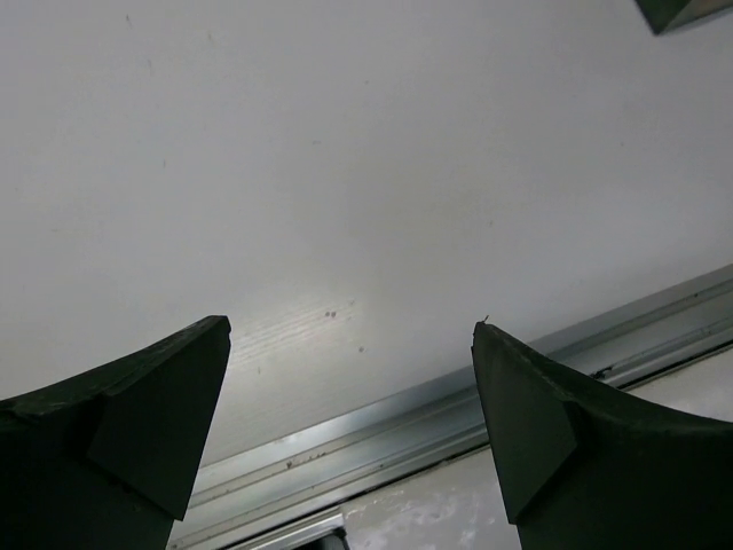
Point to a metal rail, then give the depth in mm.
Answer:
(457, 418), 385 mm

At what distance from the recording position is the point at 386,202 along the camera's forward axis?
40.7 cm

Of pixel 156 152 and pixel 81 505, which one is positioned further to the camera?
pixel 156 152

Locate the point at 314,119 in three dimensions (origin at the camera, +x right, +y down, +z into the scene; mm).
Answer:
(-49, -149, 421)

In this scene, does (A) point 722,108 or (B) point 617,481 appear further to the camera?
(A) point 722,108

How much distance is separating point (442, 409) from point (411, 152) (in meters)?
0.231

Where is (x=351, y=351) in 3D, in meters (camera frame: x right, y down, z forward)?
(-0.013, 0.062, 0.388)

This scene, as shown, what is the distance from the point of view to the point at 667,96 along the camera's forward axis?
41.9 cm

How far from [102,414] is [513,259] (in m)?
0.367

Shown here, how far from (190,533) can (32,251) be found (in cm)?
28.8

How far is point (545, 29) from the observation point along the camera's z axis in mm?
432

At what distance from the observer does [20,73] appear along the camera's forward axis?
43.7 centimetres

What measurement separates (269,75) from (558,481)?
438 millimetres

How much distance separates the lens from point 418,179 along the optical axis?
41.1 centimetres

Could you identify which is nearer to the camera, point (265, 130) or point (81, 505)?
point (81, 505)

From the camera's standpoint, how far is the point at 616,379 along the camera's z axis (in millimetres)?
390

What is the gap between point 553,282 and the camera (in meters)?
0.394

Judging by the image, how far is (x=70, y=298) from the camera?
0.399 m
